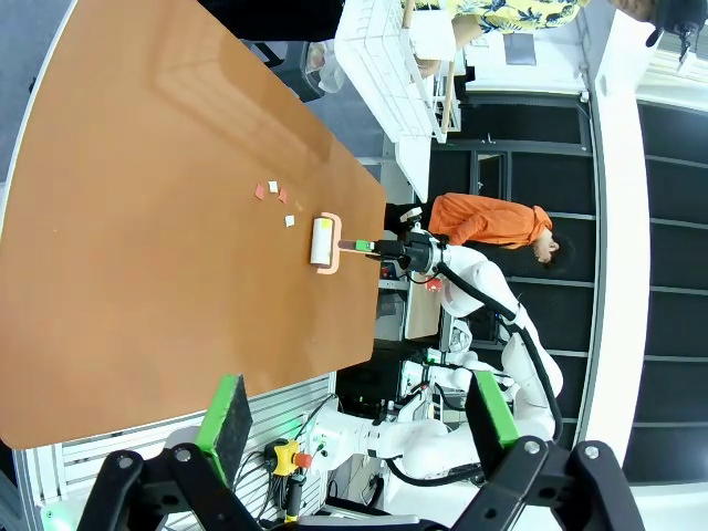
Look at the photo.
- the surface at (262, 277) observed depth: 0.69 metres
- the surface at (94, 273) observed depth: 0.37 metres
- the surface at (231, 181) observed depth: 0.59 metres
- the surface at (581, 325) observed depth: 3.00 metres
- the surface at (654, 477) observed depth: 2.53 metres
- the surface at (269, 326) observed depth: 0.72 metres
